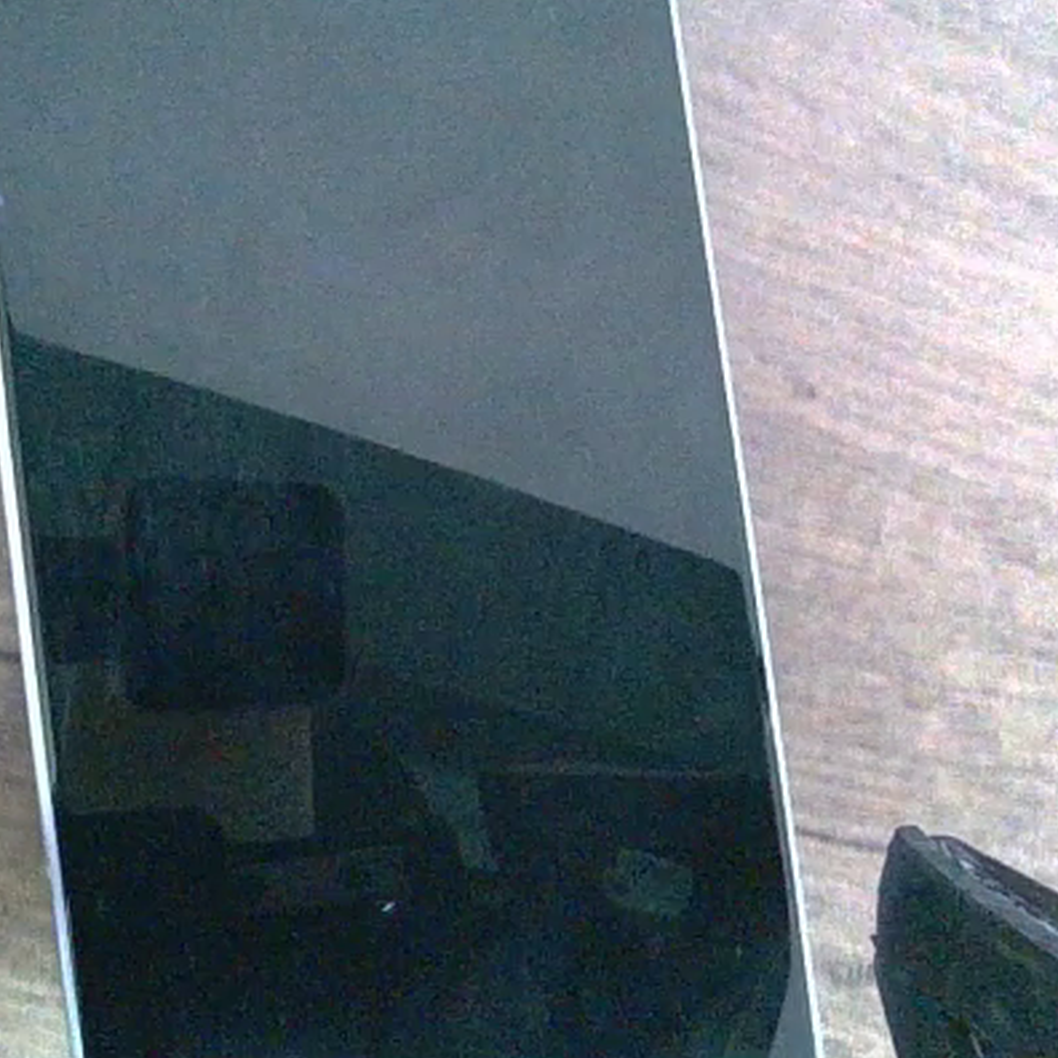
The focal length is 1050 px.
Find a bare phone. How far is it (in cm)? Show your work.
Position in the image: (367, 410)
Opposite edges: (14, 555), (742, 478)
Apparent size = sqrt((742 - 14)^2 + (555 - 478)^2) = 732 px
True size ≈ 7.0 cm
Depth = focal length * true size / apparent size = 1050 * 7.0 / 732 = 10.0 cm
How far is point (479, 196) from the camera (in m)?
0.102
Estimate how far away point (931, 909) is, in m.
0.085
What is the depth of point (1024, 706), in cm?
12.0
